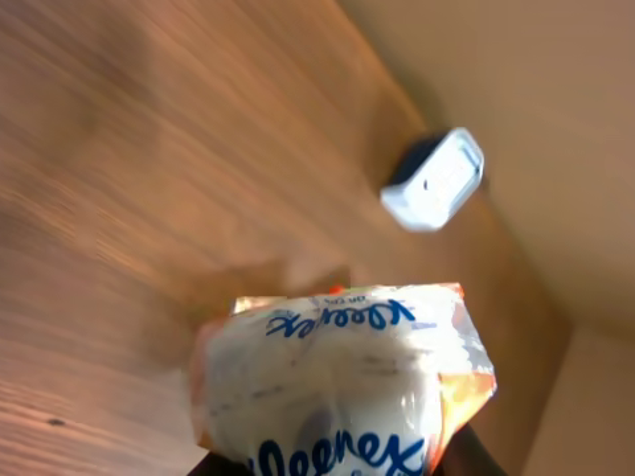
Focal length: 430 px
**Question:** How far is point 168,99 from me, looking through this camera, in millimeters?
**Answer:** It's roughly 410 mm from the lens.

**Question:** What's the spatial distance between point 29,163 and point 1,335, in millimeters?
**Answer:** About 139 mm apart.

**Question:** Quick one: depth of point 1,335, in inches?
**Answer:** Somewhere near 14.1 in.

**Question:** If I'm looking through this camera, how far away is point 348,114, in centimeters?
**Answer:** Somewhere near 53.3 cm.

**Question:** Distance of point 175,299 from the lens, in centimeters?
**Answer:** I'd say 43.6 cm.

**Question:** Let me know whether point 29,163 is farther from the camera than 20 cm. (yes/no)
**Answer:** Yes

